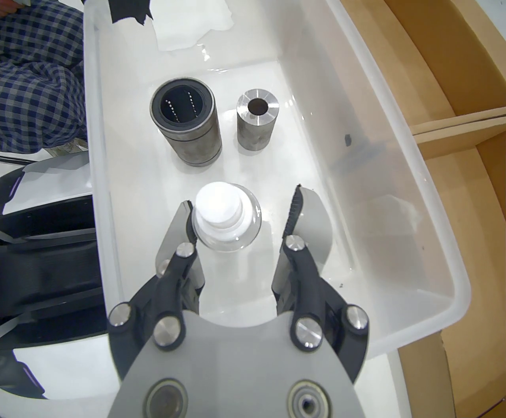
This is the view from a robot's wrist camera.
In the real world, how wide is the smaller steel sleeve at (256,118)? Use a full sentence.
The width of the smaller steel sleeve at (256,118) is 3.6 centimetres.
The smaller steel sleeve at (256,118) and the tray at (395,166): which of them is farther from the lens? Use a full sentence.
In terms of distance to the camera, between the smaller steel sleeve at (256,118) and the tray at (395,166) the larger belongs to the smaller steel sleeve.
need distance the smaller steel sleeve at (256,118) to the tray at (395,166)
Use a full sentence.
In the real scene, the smaller steel sleeve at (256,118) and the tray at (395,166) are separated by 11.3 centimetres, point to point.
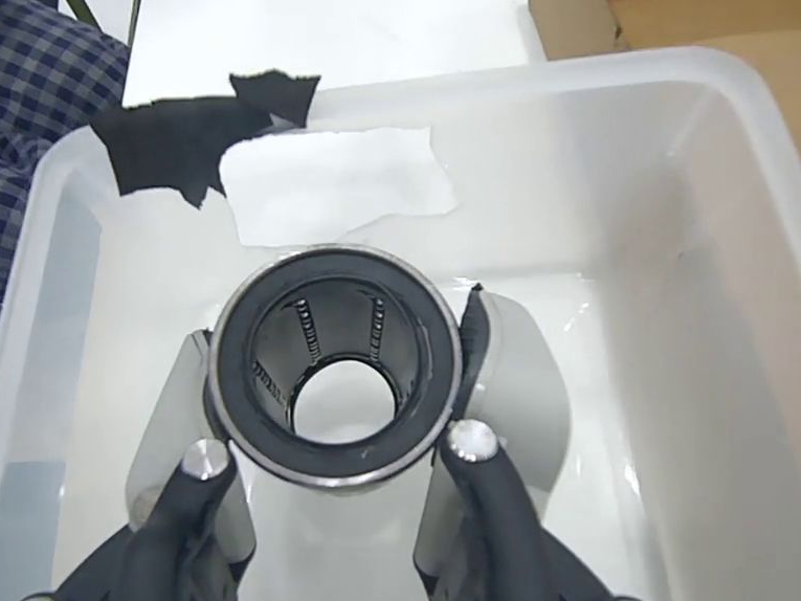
In the real world, how wide is the cylindrical bearing at (248,416)? Use a full sentence.
The width of the cylindrical bearing at (248,416) is 5.1 centimetres.
